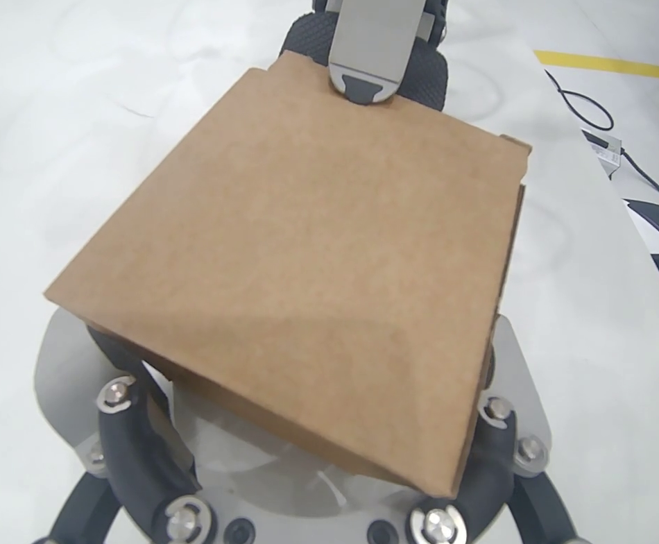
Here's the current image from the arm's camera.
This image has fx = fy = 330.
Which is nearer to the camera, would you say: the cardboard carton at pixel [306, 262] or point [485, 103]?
the cardboard carton at pixel [306, 262]
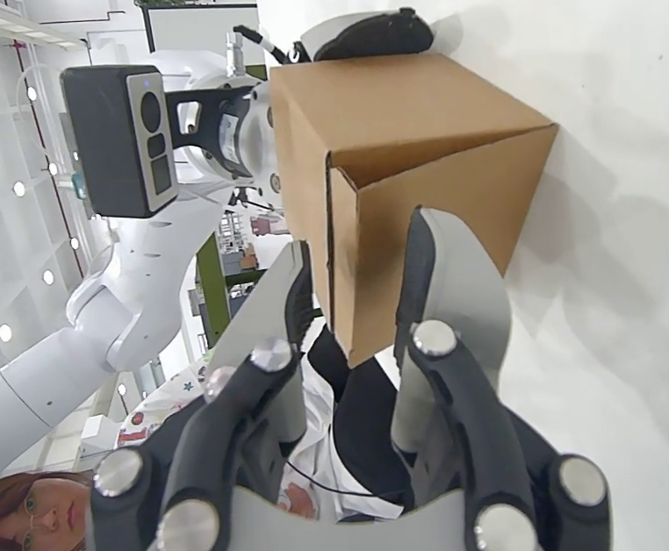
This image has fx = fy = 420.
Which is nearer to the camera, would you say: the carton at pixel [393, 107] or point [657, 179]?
point [657, 179]
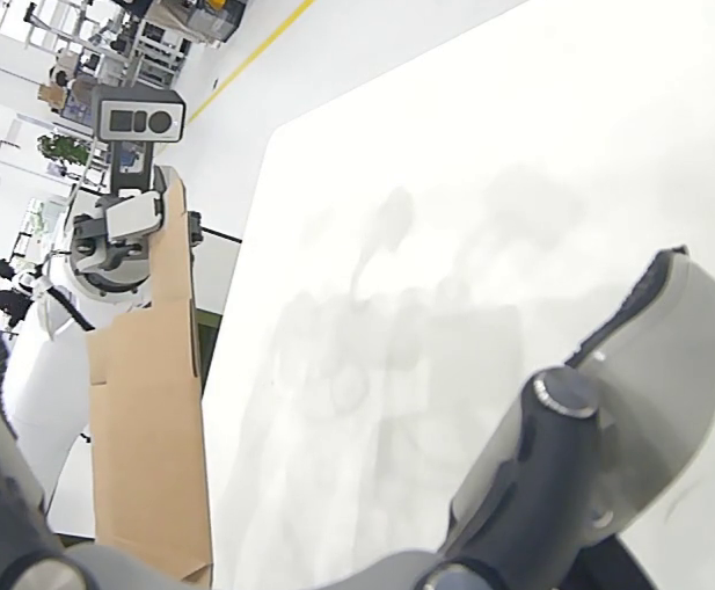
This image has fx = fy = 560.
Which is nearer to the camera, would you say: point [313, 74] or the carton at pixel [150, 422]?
the carton at pixel [150, 422]
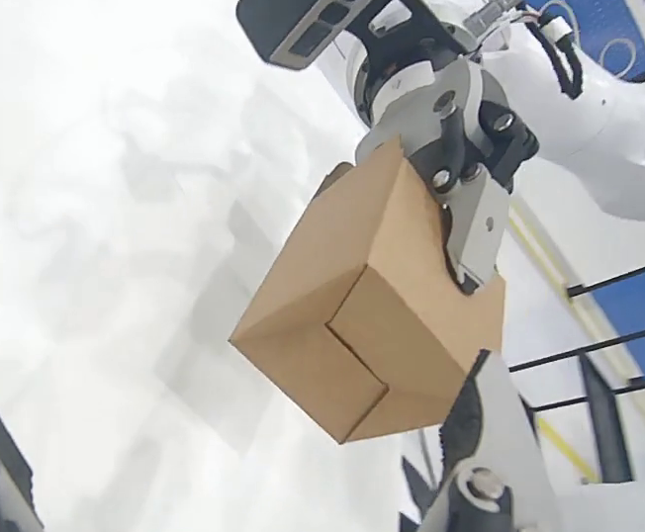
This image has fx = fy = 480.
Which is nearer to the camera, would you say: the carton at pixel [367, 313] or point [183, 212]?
the carton at pixel [367, 313]
